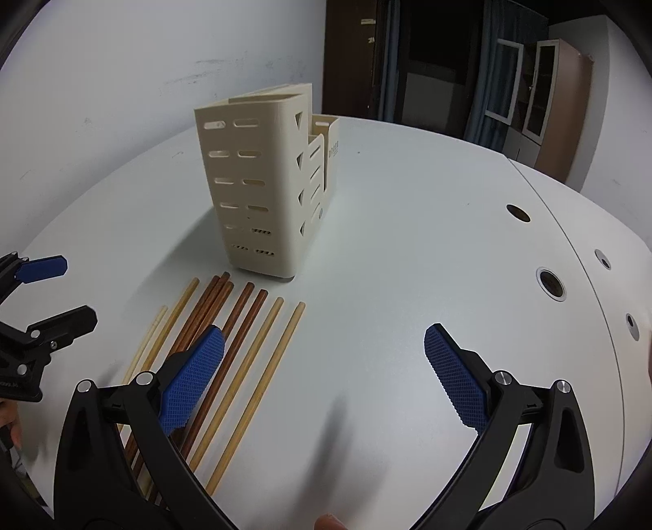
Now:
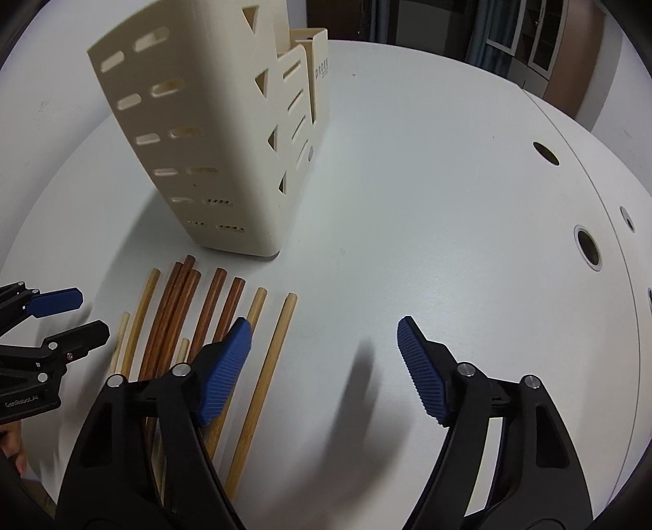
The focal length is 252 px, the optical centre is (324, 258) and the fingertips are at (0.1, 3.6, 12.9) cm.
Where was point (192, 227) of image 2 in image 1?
[233, 250]
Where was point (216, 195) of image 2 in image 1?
[262, 226]
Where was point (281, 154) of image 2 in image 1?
[304, 209]
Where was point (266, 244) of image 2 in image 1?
[287, 268]
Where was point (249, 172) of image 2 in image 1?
[286, 215]
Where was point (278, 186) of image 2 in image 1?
[299, 230]
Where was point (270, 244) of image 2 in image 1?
[289, 269]
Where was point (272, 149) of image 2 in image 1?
[300, 204]
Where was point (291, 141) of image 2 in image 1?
[310, 201]
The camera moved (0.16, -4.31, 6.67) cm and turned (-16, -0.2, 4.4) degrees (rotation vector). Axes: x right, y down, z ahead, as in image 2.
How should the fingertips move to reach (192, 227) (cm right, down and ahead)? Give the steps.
In image 1: (233, 250)
Lens distortion: too large to triangulate
Depth by eye ≈ 15.1 cm
Right of the camera ≈ -8.9 cm
Down from the camera ≈ -2.1 cm
From the fingertips = (right, down, depth) − fingertips = (-8.9, -2.1, 15.1) − (0.1, 3.6, 12.9) = (-9.0, -5.7, 2.2) cm
Would the fingertips close on that exact spot? no
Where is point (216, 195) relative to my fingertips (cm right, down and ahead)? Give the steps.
In image 1: (262, 226)
Lens distortion: too large to triangulate
Depth by eye ≈ 12.0 cm
Right of the camera ≈ -5.6 cm
Down from the camera ≈ -3.3 cm
From the fingertips = (right, down, depth) − fingertips = (-5.6, -3.3, 12.0) − (0.1, 3.6, 12.9) = (-5.7, -6.9, -0.9) cm
Would the fingertips close on that exact spot? no
